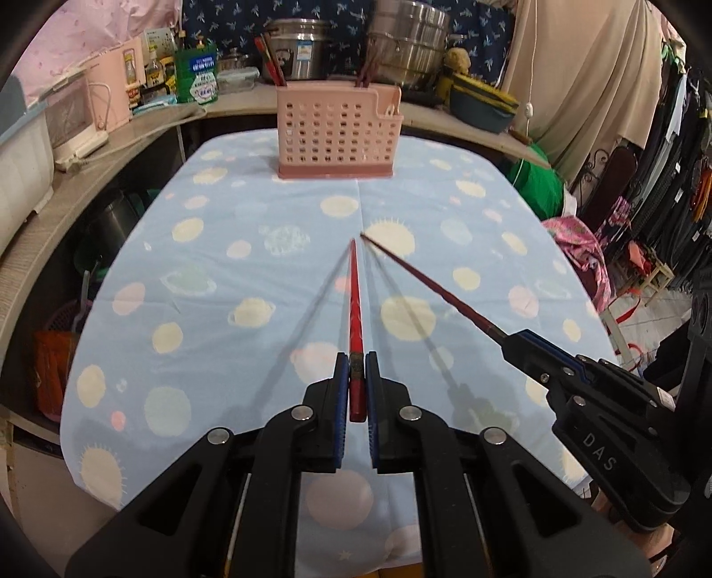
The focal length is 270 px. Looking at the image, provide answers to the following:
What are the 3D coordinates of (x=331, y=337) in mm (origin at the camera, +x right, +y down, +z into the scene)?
(-22, 43, 236)

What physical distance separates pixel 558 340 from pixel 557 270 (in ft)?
0.455

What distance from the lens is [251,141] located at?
48.3cm

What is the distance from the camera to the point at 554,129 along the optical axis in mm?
902

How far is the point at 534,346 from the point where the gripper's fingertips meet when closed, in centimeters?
10.3

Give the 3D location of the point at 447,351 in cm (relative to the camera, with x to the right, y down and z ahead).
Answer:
(8.5, 5.8, 24.0)

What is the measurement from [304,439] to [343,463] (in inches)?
5.21

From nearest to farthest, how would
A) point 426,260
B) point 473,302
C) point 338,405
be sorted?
point 338,405
point 473,302
point 426,260

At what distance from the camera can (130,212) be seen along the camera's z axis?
47.7 centimetres

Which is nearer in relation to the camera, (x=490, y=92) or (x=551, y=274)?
(x=551, y=274)

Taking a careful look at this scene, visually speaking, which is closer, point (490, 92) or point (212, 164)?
point (212, 164)

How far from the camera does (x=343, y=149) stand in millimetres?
370

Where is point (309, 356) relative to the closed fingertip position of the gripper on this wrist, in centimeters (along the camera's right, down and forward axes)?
(-3.9, 2.2, 9.2)

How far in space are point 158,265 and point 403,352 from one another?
0.939ft

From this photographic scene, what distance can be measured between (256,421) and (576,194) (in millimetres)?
1552

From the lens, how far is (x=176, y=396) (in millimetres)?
179

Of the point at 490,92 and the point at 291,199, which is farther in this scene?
the point at 490,92

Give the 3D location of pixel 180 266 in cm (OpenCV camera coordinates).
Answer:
(-19.8, -2.5, 26.2)

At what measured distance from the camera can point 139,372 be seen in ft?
0.598

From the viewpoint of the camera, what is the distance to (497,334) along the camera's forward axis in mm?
159

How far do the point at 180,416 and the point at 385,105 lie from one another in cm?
48.5

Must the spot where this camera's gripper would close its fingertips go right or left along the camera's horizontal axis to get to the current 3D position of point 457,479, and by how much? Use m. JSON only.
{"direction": "right", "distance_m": 0.023}

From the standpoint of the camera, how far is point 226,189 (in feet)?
1.179

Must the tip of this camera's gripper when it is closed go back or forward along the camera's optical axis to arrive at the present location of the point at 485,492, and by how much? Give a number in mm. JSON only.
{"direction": "back", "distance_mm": 83}

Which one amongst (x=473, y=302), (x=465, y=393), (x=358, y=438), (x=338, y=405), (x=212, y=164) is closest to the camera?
(x=338, y=405)

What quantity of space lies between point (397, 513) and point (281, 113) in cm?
45.4

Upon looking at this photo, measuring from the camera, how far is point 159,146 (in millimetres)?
512
